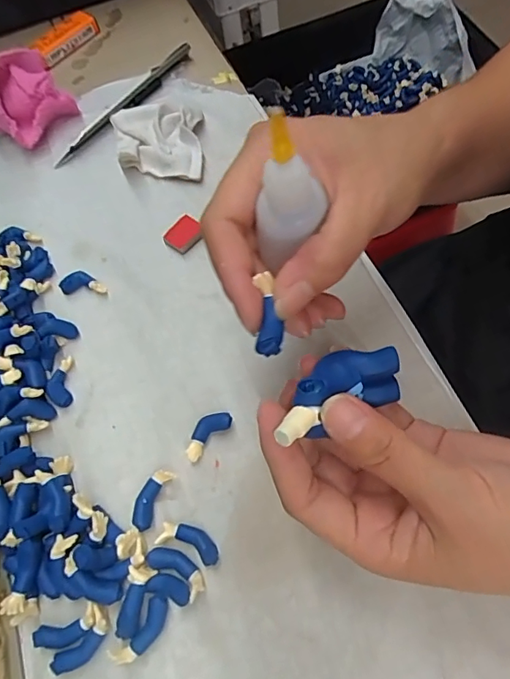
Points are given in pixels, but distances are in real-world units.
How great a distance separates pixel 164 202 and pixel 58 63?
0.586 ft

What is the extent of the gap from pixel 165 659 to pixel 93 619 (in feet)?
0.11

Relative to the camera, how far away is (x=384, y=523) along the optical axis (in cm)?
16.9

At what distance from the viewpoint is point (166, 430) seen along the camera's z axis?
247 millimetres

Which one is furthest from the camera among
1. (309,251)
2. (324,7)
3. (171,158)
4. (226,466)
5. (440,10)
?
(324,7)

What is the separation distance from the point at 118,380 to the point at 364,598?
16.3 centimetres

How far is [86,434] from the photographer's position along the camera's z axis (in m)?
0.25

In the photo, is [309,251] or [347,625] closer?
[309,251]

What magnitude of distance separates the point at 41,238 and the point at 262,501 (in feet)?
0.71

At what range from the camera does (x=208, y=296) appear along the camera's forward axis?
280 millimetres

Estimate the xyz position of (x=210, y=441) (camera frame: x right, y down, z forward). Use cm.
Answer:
(-2.2, 5.2, 24.0)

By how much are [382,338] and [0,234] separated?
0.810ft

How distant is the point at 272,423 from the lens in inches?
6.46

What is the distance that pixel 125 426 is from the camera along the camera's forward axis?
0.824 feet

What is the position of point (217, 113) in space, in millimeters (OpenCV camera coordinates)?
(-27, -164, 348)

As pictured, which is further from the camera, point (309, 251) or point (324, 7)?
point (324, 7)

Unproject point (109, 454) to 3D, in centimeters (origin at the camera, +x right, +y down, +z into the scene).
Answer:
(-7.4, 5.9, 24.6)

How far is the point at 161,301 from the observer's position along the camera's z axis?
28.2 centimetres

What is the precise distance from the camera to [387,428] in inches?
6.36

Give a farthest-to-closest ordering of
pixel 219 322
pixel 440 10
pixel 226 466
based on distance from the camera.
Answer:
pixel 440 10, pixel 219 322, pixel 226 466

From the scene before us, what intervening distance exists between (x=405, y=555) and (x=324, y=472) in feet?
0.14

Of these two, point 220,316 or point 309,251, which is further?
point 220,316

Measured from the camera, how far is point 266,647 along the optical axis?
19.7 cm
